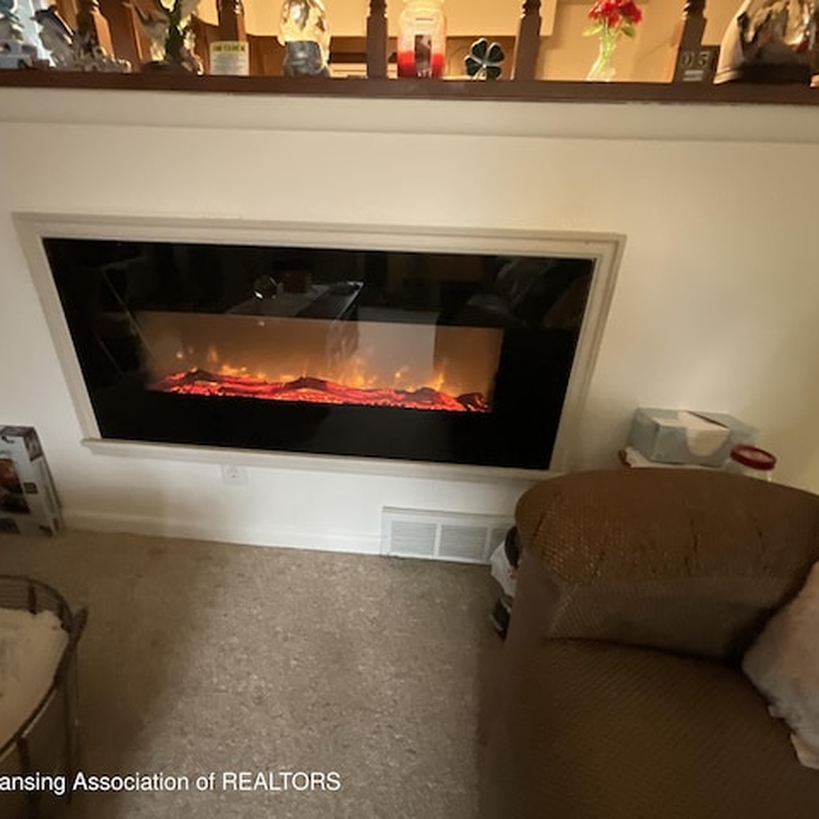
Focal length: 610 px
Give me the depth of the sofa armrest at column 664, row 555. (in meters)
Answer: 0.886 m
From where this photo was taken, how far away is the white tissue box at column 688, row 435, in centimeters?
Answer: 123.7 cm
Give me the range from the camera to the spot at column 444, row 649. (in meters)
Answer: 1.335 m
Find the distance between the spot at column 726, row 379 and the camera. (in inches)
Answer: 50.8 in
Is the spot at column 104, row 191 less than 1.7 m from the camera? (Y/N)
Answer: Y
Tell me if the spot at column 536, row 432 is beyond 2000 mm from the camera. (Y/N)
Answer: N
